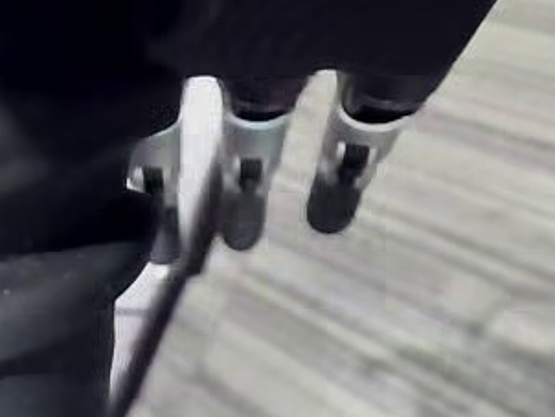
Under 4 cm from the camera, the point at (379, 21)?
no
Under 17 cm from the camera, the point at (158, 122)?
yes
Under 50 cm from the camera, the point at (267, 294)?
no
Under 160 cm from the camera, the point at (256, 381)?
yes
